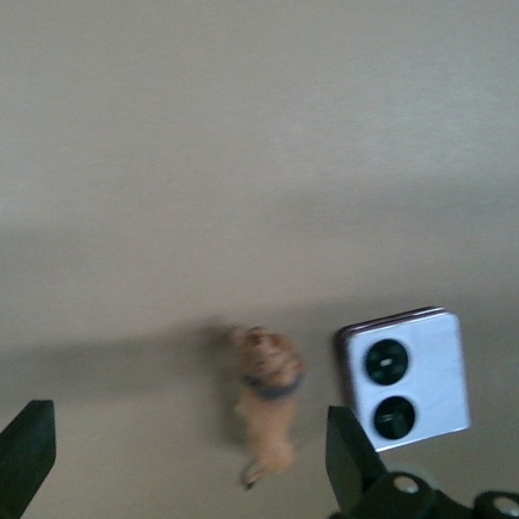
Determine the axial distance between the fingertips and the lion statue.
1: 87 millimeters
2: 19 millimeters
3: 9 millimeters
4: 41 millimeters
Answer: 1
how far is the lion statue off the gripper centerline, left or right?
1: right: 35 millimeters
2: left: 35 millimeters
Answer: 1
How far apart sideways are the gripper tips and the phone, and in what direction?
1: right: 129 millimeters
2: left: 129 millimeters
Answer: 1
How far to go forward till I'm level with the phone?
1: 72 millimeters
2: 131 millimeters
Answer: 2
